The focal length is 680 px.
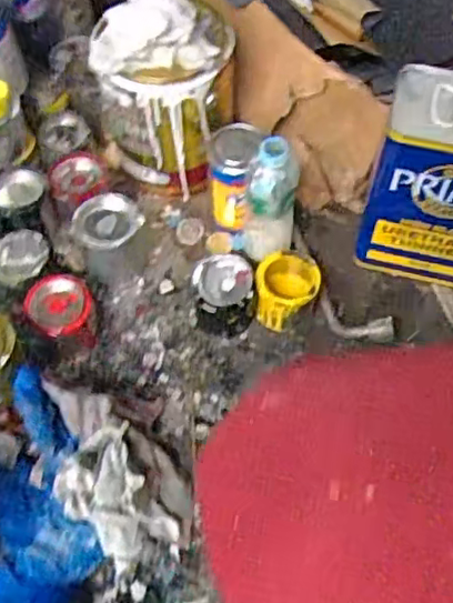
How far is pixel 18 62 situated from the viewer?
33.44 inches

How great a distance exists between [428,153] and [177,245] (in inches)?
14.10

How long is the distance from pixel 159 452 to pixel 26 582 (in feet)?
0.56

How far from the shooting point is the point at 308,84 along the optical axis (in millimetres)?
793

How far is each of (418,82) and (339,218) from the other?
0.25 metres

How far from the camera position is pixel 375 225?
0.79 meters

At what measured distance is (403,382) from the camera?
0.36m

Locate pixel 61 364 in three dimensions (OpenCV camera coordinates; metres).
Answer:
(-0.188, 0.071, 0.793)

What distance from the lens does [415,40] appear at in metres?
0.90

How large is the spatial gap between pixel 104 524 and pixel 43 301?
0.825ft

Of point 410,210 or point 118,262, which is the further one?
point 118,262

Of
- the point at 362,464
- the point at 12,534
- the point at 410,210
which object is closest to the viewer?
the point at 362,464

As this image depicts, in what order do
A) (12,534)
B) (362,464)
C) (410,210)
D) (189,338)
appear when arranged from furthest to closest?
(189,338), (410,210), (12,534), (362,464)

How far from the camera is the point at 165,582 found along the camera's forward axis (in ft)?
2.30

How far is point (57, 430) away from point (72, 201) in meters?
0.30

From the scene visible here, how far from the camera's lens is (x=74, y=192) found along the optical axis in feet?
2.81

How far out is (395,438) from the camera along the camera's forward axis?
35.5 cm

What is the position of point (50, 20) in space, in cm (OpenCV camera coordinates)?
(-24.4, -38.9, 92.7)

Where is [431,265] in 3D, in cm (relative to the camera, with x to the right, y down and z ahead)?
(25.3, -4.4, 82.8)

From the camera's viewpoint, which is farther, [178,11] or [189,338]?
[189,338]

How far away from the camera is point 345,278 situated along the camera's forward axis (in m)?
0.85

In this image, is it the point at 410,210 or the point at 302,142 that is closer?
the point at 410,210

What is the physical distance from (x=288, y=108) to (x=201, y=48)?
5.30 inches
